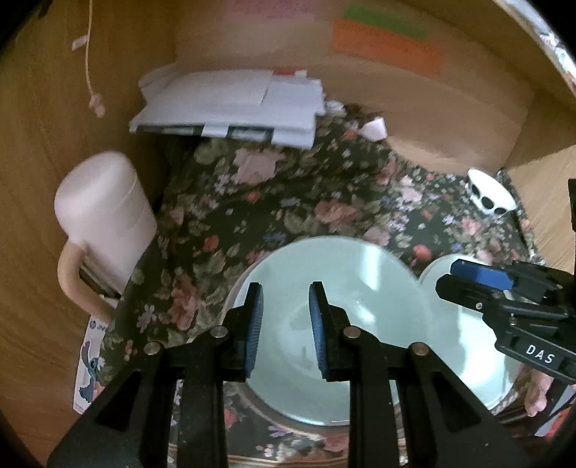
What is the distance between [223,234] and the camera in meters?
0.262

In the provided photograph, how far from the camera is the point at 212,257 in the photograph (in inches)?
9.48

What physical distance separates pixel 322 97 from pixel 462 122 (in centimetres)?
35.3

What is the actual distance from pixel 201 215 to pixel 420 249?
11.68 inches

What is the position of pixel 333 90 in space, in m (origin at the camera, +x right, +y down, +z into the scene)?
(0.078, -0.245, 0.324)

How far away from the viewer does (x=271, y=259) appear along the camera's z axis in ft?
0.576

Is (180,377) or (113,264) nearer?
(180,377)

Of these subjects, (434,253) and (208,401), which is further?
(434,253)

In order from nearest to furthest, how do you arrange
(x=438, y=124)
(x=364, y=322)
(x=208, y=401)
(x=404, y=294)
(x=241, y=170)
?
1. (x=208, y=401)
2. (x=404, y=294)
3. (x=364, y=322)
4. (x=241, y=170)
5. (x=438, y=124)

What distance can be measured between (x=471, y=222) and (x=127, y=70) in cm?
58.1

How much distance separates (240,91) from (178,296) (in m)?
0.234

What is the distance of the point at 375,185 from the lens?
34.8 cm

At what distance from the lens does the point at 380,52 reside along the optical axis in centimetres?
25.9

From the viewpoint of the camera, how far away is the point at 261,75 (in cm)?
24.5

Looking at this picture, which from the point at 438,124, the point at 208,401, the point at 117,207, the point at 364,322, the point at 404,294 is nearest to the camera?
the point at 208,401

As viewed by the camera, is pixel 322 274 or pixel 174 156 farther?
pixel 174 156

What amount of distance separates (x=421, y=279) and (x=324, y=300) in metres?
0.160

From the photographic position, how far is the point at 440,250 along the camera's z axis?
26.8 cm

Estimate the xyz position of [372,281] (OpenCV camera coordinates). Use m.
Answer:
(0.074, 0.041, 0.184)

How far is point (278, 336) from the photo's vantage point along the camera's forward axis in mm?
166

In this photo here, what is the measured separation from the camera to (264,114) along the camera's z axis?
0.197 meters

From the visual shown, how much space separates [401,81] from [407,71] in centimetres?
2.4

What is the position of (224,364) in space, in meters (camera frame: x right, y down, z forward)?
(-0.022, 0.045, 0.066)
